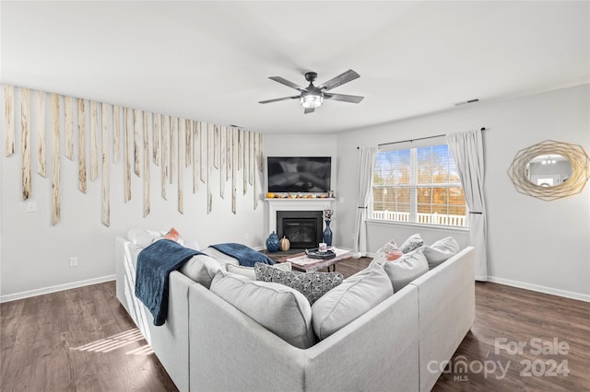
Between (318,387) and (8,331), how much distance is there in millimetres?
3108

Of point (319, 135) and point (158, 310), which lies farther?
point (319, 135)

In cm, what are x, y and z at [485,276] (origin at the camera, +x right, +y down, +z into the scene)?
(267, 113, 385)

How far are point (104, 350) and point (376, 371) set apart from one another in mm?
2170

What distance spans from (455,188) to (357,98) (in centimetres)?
253

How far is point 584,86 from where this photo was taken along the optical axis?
10.5 ft

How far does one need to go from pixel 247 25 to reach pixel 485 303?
145 inches

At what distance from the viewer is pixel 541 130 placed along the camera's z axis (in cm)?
347

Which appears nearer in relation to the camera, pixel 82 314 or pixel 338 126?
pixel 82 314

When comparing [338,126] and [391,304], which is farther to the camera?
[338,126]

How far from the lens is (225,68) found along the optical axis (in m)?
2.76

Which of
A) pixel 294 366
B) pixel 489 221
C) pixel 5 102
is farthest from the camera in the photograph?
pixel 489 221

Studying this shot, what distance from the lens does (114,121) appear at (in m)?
3.91

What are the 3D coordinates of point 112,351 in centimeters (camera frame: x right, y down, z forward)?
(-144, 123, 216)

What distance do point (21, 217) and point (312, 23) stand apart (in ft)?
12.9

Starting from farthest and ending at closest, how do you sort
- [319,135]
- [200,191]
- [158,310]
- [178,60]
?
[319,135]
[200,191]
[178,60]
[158,310]

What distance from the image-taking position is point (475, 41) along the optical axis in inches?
90.1

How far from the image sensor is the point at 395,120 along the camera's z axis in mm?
4734

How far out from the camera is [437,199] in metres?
4.52

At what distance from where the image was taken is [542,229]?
11.4 ft

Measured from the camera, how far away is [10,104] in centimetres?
319

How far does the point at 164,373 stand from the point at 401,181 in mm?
4414

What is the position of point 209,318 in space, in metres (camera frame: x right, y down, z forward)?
(-0.41, 0.60, 1.33)
